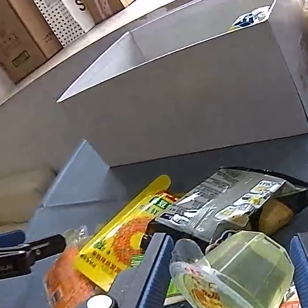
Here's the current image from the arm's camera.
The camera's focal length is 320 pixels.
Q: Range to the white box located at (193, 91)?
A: Close to 12.0 inches.
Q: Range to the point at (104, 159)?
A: Close to 17.8 inches.
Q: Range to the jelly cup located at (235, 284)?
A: Close to 3.7 inches.
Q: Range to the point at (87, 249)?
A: Close to 10.9 inches.
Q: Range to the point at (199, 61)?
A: Close to 10.9 inches.
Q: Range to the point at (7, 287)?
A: Close to 15.5 inches.
